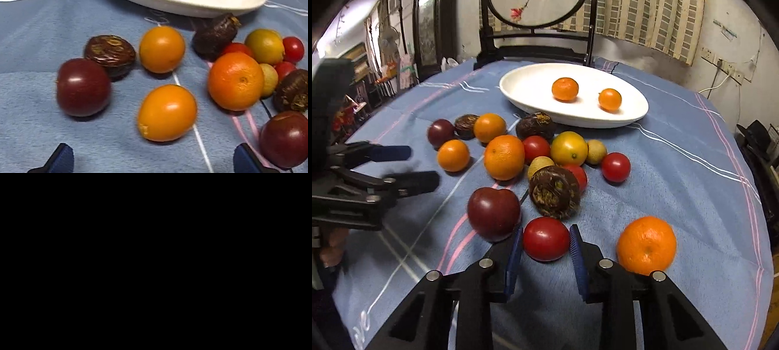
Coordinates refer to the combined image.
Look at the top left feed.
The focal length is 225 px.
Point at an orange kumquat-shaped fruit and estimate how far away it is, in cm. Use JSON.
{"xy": [167, 112], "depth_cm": 12.8}
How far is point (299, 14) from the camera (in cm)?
29.9
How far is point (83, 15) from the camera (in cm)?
21.5
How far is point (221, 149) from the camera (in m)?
0.142
